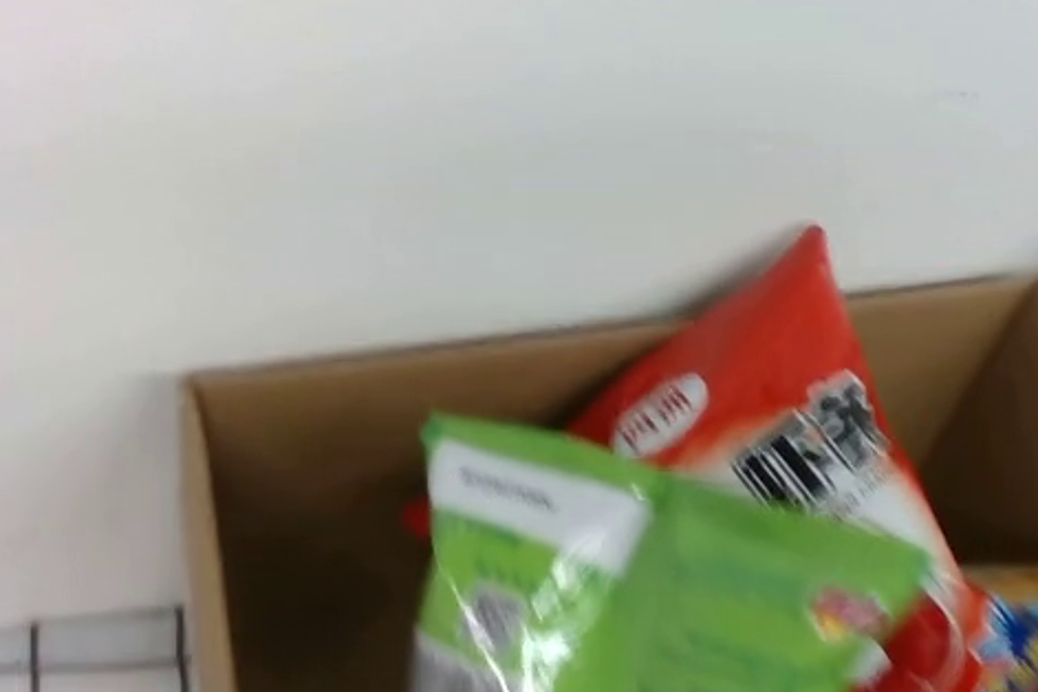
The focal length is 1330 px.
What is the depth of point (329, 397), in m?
0.432
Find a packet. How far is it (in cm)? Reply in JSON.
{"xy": [629, 626], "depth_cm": 35.1}
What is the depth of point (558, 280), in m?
0.443
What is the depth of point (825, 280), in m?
0.444
